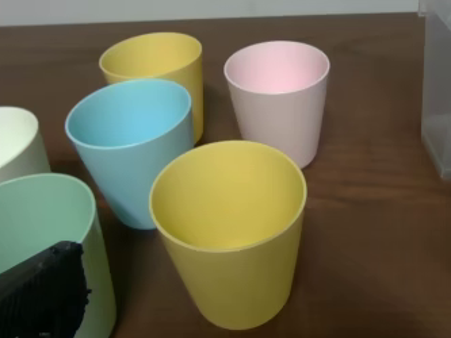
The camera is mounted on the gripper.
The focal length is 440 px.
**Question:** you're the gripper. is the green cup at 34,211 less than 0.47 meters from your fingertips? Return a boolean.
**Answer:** true

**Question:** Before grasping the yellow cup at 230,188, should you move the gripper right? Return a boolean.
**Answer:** false

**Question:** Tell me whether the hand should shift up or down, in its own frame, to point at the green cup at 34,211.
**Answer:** down

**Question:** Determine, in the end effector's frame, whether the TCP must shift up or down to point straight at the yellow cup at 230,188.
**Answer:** down

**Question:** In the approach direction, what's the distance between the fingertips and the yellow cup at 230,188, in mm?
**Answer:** 135 millimeters

